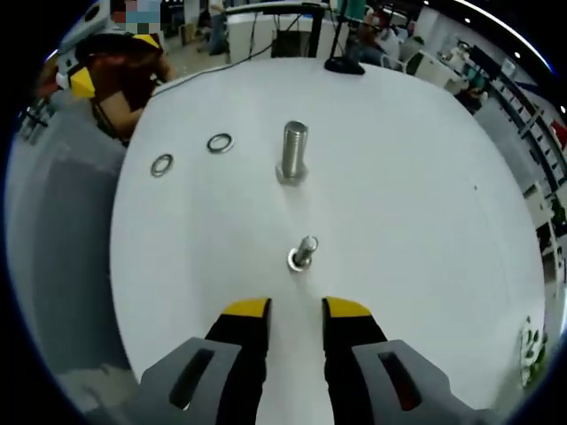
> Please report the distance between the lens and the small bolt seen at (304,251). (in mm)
142 millimeters
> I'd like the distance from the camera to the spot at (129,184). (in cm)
18.4 centimeters
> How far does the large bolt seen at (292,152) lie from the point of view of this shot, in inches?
6.2 inches
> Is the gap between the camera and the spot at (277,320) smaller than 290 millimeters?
yes
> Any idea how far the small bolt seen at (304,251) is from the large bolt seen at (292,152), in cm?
8.5 centimeters
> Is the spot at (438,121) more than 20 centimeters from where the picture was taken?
yes
